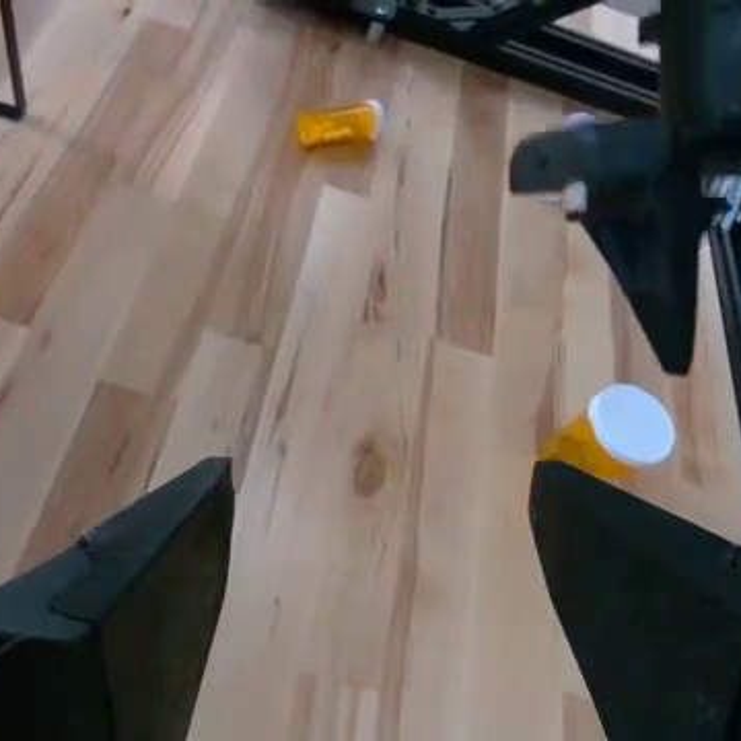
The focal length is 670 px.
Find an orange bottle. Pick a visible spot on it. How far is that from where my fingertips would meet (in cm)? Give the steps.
Where the fingertips would meet: at (397, 493), depth: about 11.0 cm
Orange bottle: at (336, 124), depth: about 48.3 cm
Forward = object depth - fingertip depth = 48.3 - 11.0 = 37.3 cm
Right of the fingertips: about -1.0 cm
Down from the fingertips: about -20.2 cm
Total distance = sqrt(forward^2 + right^2 + down^2) = sqrt(37.3^2 + (-1.0)^2 + (-20.2)^2) = 42.4 cm
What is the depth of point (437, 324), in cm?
43.2
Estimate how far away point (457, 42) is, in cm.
57.9
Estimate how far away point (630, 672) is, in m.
0.078
